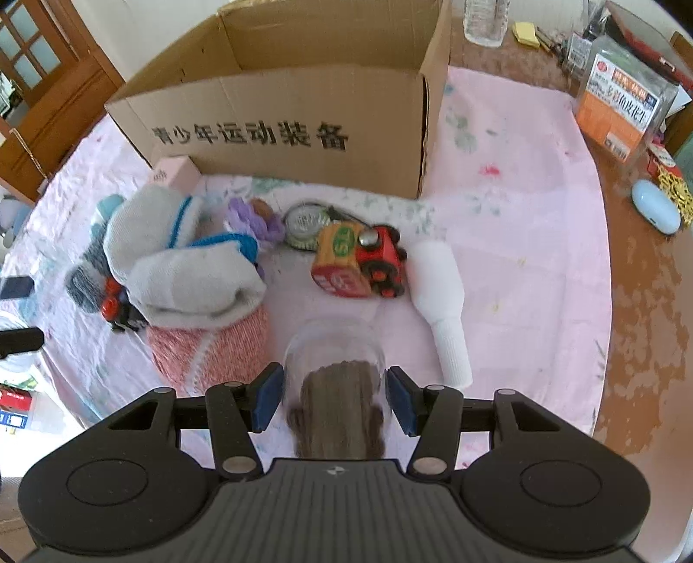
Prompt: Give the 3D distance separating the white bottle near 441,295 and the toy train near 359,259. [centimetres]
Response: ~5.6 centimetres

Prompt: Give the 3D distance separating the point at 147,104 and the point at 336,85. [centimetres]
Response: ~16.8 centimetres

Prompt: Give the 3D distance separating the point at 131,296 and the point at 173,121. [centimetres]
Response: ~15.6 centimetres

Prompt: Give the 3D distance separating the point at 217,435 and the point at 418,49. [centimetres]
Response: ~39.1 centimetres

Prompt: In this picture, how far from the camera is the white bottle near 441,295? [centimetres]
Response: ~18.2 centimetres

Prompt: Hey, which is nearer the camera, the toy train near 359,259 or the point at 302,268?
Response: The toy train near 359,259

